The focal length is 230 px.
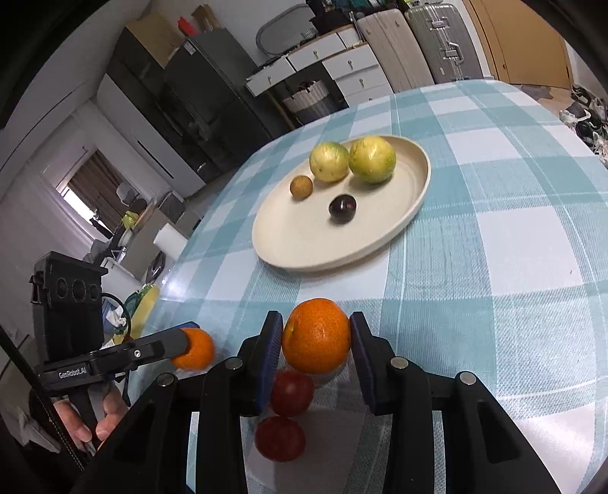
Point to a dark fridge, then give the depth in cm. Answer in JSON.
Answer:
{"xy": [213, 114], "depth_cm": 166.7}

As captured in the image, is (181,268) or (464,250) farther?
(181,268)

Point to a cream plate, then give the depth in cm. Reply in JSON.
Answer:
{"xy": [289, 251], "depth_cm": 23.5}

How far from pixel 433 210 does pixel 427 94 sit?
0.343m

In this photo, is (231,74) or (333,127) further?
(231,74)

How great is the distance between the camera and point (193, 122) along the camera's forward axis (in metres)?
1.895

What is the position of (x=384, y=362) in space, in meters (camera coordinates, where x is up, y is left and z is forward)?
(-0.036, -0.025, 0.078)

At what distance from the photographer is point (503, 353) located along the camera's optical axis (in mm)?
92

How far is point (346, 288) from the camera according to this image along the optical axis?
7.03 inches

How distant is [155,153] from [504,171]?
3442mm

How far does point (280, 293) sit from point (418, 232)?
0.436 ft

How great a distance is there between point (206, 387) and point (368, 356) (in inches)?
2.30

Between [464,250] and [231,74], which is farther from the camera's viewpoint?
[231,74]

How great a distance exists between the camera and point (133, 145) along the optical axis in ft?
7.243

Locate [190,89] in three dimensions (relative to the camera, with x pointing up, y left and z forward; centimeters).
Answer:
(157.2, 112.7, 143.3)

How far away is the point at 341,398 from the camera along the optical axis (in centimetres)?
12.9

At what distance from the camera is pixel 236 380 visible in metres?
0.070

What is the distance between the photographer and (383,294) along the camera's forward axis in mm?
159

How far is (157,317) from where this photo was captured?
1.129ft
